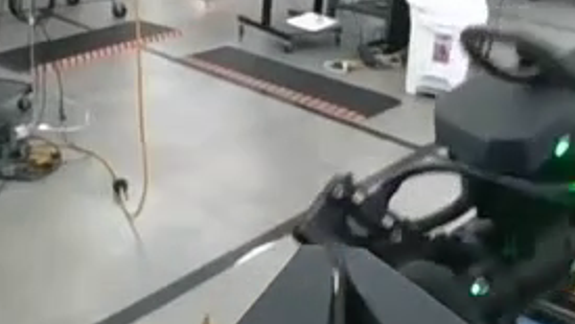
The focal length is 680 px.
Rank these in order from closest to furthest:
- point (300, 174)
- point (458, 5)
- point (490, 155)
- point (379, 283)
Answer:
1. point (379, 283)
2. point (490, 155)
3. point (300, 174)
4. point (458, 5)

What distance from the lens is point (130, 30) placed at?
16.409 ft

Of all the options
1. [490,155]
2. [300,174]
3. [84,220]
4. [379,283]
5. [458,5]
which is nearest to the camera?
[379,283]

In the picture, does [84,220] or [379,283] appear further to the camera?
[84,220]

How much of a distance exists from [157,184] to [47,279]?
775 millimetres

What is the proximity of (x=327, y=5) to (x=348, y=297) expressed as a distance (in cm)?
535.6

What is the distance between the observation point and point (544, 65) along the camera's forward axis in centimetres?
33.1

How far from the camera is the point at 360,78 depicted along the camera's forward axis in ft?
14.64

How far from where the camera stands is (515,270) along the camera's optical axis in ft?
1.14

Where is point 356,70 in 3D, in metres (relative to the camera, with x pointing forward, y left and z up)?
(4.592, -0.462, 0.624)

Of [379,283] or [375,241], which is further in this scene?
[375,241]

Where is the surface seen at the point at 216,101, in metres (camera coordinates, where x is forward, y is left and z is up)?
(3.863, 0.408, 0.347)

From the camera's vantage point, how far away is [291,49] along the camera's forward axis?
16.155ft

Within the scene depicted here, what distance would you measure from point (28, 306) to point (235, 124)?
5.615 feet

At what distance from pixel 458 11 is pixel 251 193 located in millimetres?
1861

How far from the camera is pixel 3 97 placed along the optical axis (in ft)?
10.86

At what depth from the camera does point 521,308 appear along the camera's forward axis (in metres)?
0.35

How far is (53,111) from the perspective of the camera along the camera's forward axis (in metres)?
3.46

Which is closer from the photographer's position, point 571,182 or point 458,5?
point 571,182

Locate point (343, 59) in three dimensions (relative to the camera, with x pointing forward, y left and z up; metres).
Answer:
(4.755, -0.391, 0.719)

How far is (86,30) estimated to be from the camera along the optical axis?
4892 mm

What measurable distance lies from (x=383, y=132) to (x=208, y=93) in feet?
3.52

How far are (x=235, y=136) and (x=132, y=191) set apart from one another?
772 mm
